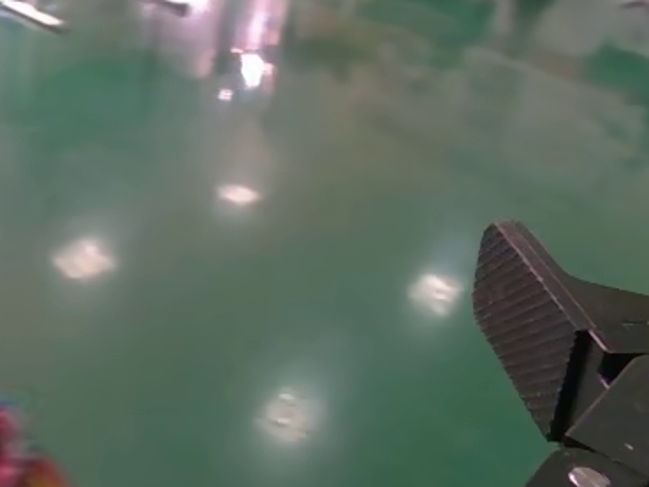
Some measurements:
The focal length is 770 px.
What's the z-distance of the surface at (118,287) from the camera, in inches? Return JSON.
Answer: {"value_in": 75.1}
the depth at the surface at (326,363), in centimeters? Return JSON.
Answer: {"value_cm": 185.6}
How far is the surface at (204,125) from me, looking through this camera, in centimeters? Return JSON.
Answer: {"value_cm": 278.6}
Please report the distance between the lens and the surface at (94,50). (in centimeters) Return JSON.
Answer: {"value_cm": 321.6}
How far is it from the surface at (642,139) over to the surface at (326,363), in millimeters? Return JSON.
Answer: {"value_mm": 2243}
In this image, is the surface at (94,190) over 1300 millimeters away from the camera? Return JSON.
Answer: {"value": true}
